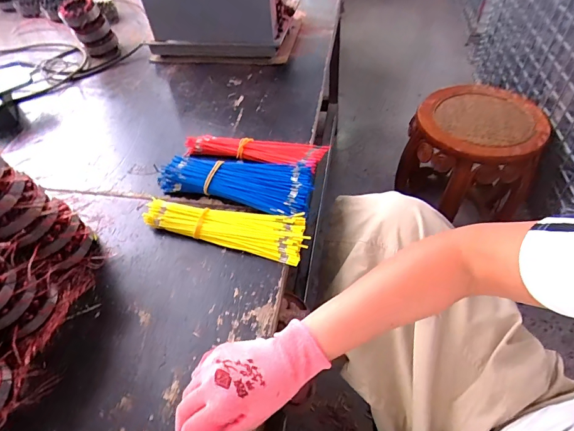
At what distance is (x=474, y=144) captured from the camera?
0.862 m

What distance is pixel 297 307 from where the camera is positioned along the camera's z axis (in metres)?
0.837

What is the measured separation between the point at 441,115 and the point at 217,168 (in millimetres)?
662

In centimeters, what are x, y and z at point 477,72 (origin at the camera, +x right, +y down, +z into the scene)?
(74.6, -56.0, 141.2)

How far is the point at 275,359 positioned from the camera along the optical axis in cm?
33.5

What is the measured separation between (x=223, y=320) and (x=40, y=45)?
3.425ft

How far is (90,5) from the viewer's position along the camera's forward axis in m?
0.866

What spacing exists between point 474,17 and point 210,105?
1495 mm

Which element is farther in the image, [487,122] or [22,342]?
[487,122]

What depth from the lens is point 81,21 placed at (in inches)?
32.82

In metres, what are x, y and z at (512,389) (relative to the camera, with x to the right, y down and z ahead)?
(0.248, 0.191, 0.397)

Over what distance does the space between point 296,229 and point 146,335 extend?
235mm

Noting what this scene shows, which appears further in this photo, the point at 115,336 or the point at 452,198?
the point at 452,198

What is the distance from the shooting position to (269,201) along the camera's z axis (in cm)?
54.0

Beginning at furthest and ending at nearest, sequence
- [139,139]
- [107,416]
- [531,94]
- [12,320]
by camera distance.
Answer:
1. [531,94]
2. [139,139]
3. [12,320]
4. [107,416]

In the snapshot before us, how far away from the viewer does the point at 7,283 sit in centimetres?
40.5

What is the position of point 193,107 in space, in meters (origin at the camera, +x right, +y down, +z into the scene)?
(-0.196, -0.227, 0.759)

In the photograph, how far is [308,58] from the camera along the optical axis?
862 mm

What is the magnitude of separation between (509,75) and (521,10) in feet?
0.593

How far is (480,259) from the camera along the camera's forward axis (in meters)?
0.342

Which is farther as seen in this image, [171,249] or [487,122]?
[487,122]

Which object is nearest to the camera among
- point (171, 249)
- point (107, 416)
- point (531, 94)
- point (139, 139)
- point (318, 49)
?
point (107, 416)

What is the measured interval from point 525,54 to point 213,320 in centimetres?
116.1
